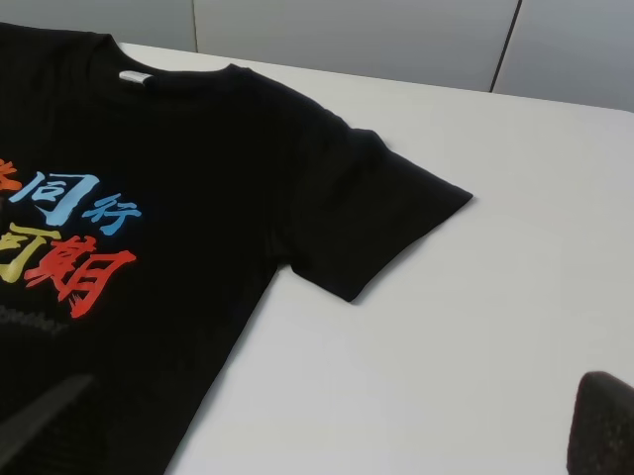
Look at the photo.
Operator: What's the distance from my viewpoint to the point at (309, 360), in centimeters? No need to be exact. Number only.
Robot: 41
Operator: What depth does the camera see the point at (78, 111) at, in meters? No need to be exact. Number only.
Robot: 0.55
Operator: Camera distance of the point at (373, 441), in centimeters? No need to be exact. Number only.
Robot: 38
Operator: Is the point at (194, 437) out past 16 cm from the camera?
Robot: Yep
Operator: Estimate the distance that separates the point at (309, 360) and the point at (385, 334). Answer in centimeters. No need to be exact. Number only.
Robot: 6
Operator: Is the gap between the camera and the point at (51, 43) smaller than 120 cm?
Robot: Yep
